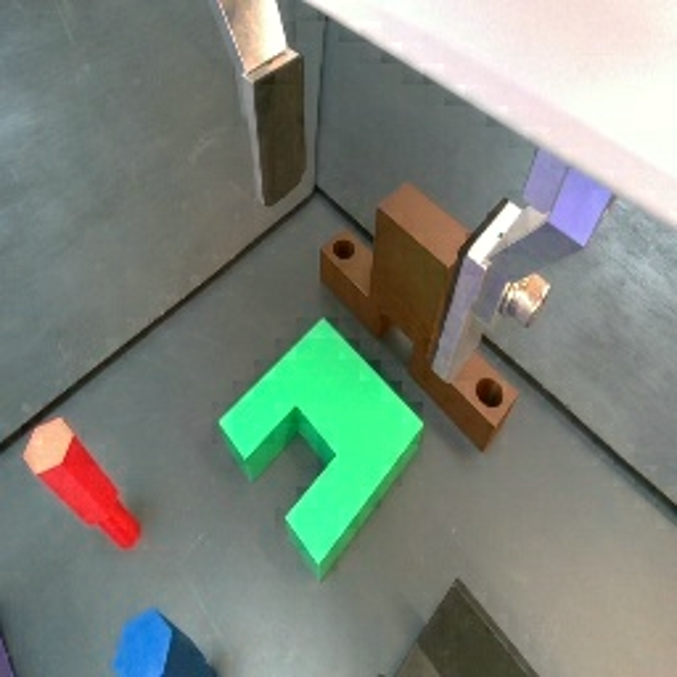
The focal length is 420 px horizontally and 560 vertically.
- the spot at <104, 112> or the spot at <249, 220> farther away: The spot at <249, 220>.
- camera depth of the spot at <546, 212>: 3.9 inches.
- distance from camera to the spot at <419, 149>: 14.9 inches.
- the spot at <281, 413> z-depth: 11.3 inches.
- farther from lens, the spot at <543, 165> or the spot at <115, 59>: The spot at <115, 59>.
